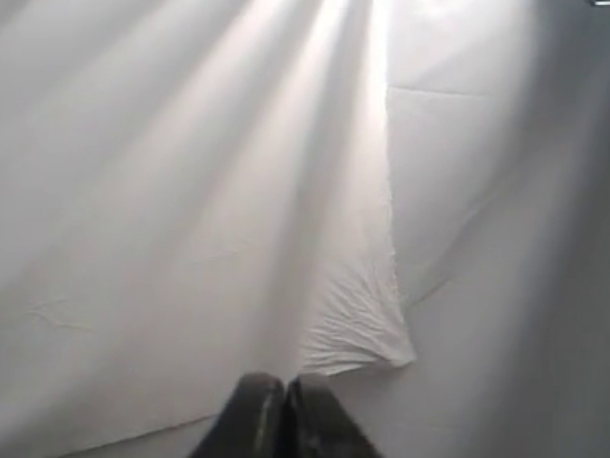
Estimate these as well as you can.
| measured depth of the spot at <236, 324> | 1189 mm. |
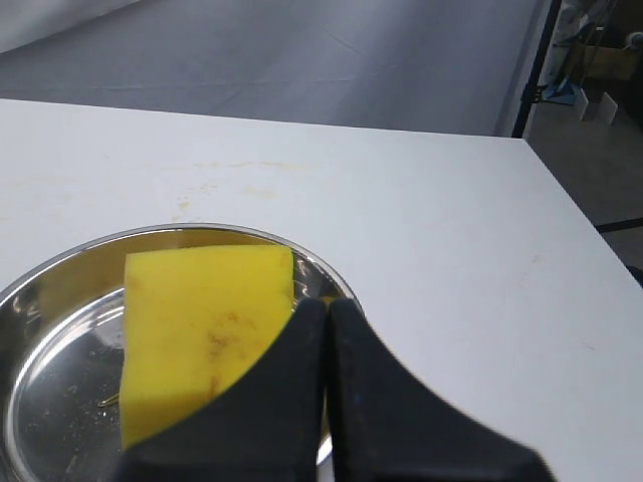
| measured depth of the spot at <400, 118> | 1197 mm. |
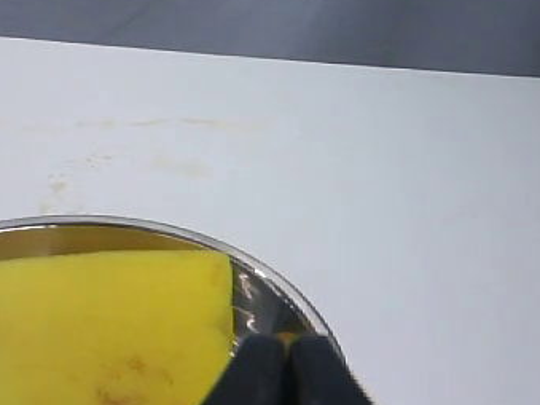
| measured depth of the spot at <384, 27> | 1183 mm. |
